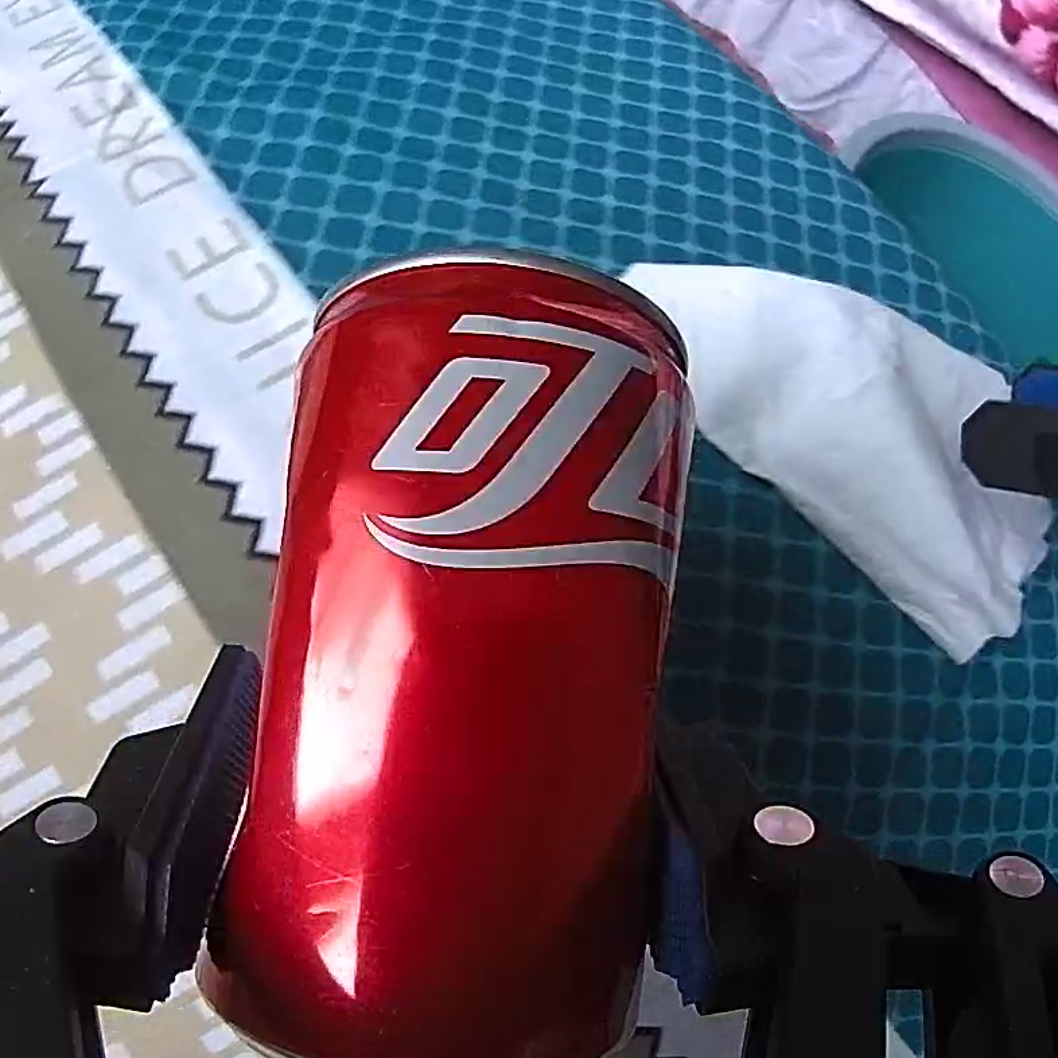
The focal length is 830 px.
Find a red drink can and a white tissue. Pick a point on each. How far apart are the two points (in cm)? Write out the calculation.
Red drink can: pixel (430, 921), depth ≈ 7.3 cm
White tissue: pixel (827, 393), depth ≈ 17.3 cm
Difference across the image ≈ 11.1 cm
Depth difference = 17.3 − 7.3 = 10.0 cm
Distance = √(difference across the image² + depth difference²) = √(11.1² + 10.0²) = 14.9 cm
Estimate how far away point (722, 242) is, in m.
0.218
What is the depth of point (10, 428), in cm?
17.9
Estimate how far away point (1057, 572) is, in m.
0.186
